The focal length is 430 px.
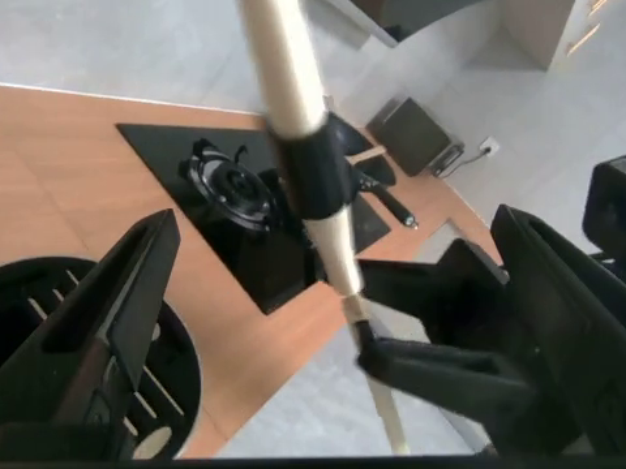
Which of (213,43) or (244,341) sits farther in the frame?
(213,43)

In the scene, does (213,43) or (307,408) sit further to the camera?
(307,408)

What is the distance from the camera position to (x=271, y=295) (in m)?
0.688

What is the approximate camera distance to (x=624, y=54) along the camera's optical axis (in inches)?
61.24

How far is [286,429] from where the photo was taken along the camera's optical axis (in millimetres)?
1552

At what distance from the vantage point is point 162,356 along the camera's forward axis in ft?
0.866

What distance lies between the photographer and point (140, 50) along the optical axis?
738 mm

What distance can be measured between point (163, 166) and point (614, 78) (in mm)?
1703

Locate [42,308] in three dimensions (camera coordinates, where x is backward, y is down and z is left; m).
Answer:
(-0.228, 0.041, 0.149)

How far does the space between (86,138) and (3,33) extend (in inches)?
6.70

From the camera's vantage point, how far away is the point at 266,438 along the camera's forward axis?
58.83 inches

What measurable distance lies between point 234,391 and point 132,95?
0.583 m

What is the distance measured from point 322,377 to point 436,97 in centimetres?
130.5

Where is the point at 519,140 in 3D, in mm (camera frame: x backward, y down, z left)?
(-1771, -396, -865)

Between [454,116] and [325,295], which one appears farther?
[454,116]

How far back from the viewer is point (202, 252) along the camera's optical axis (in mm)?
647

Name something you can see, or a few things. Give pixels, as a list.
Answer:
- black cooktop [243, 222]
- handle [296, 117]

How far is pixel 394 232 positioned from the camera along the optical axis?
113.3 cm
